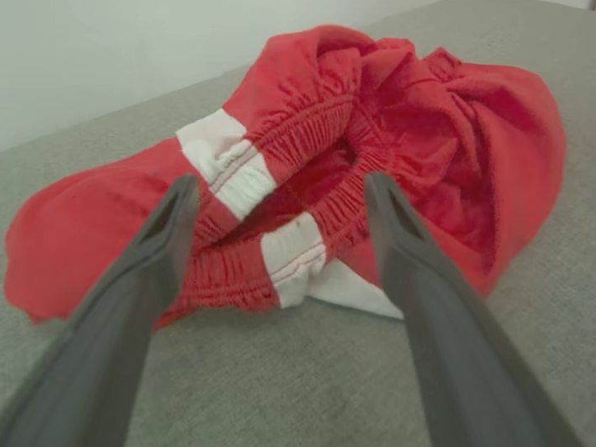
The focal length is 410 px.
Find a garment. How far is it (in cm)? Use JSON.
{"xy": [452, 132], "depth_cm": 18.8}
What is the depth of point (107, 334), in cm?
6.6
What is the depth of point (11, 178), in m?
0.245
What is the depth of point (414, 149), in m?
0.189
